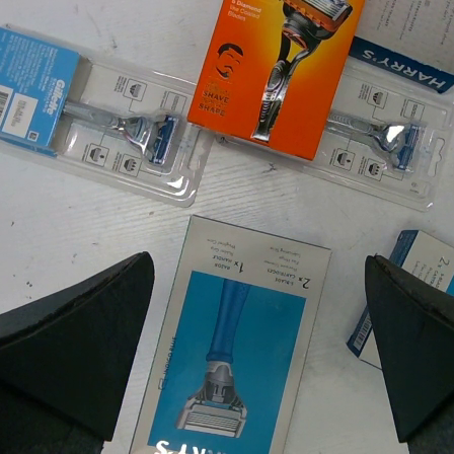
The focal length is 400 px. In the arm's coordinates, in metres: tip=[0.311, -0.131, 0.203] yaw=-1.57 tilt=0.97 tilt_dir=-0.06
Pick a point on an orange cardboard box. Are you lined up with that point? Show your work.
Orange cardboard box: at (274, 63)
Spot straight below the gripper: (251, 253)
Gap right in the picture ≈ 0.014 m
Gap up in the picture ≈ 0.140 m
Picture right, in the arm's axes = (cos(yaw), sin(yaw)) = (cos(-1.57), sin(-1.57)) = (0.001, -1.000)
Picture up, in the arm's axes = (-sin(yaw), cos(yaw)) = (1.000, 0.001)
Move = gap right · picture right + gap up · picture up = 0.014 · (0.001, -1.000) + 0.140 · (1.000, 0.001) = (0.140, -0.014) m
New position = tip + move = (0.311, -0.131) + (0.140, -0.014) = (0.451, -0.145) m
Distance to move = √(0.140² + (-0.014)²) = 0.141 m
Lined up (within 0.02 m)? 0.141 ≥ 0.02, so no
